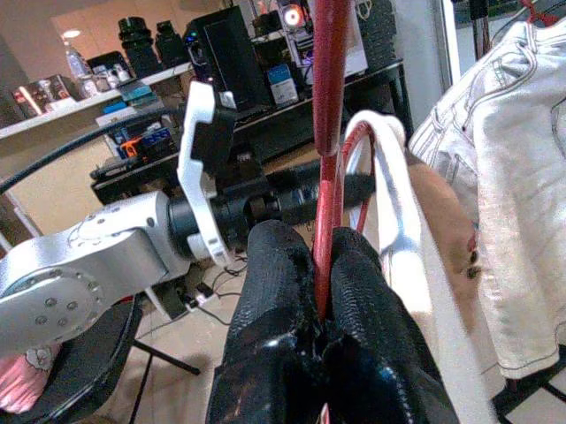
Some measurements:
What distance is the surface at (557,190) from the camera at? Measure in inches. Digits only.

19.1

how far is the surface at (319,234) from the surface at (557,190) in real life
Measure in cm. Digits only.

55.1

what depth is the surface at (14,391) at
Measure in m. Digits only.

0.850

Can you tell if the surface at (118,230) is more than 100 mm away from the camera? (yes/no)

yes

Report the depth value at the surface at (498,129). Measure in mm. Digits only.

432

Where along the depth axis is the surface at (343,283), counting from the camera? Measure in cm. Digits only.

6.9

